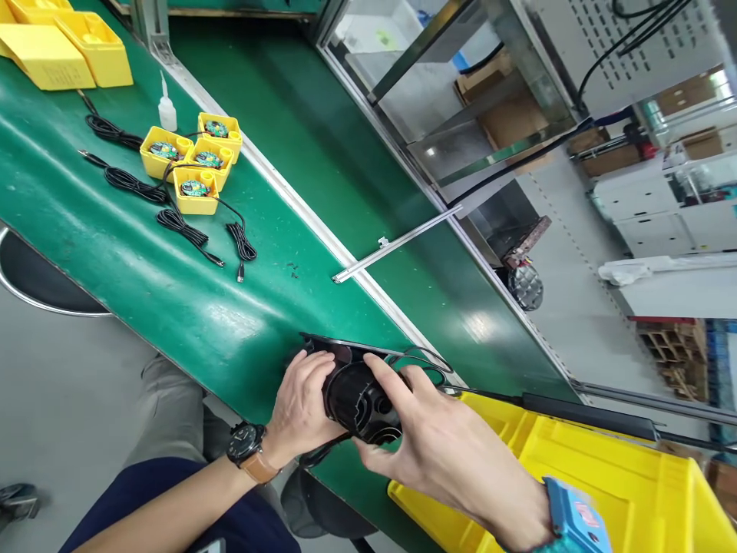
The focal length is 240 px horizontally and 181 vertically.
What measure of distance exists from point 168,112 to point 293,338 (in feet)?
1.800

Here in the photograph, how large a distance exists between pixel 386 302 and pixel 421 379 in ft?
1.134

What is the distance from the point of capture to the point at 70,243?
24.5 cm

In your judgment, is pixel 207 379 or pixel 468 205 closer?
pixel 207 379

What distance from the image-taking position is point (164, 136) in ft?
0.939

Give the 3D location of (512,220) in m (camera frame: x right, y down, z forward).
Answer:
(0.685, -0.366, 1.423)

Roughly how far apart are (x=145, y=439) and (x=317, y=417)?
427 millimetres

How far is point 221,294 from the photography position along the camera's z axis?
363 millimetres

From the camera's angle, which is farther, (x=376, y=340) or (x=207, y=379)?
(x=376, y=340)

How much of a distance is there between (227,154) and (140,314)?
13.98 inches

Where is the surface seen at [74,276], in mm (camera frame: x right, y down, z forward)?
(-403, -2, 243)

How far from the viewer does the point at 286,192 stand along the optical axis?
478 mm

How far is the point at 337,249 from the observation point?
53.5 centimetres

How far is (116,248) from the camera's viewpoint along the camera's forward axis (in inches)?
10.99

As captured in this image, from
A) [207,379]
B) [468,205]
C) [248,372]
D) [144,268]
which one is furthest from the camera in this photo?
[468,205]

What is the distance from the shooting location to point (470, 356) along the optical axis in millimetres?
795

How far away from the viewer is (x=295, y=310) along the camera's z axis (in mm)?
447

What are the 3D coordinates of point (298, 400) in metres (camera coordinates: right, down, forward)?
(-0.081, 0.190, 0.264)

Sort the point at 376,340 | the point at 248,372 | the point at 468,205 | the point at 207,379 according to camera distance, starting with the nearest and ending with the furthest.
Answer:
1. the point at 207,379
2. the point at 248,372
3. the point at 376,340
4. the point at 468,205

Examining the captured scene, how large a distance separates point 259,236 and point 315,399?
0.360 m

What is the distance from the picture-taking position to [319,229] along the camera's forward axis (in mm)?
515

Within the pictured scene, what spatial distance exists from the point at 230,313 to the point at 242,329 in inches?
1.67

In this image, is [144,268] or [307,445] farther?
[144,268]
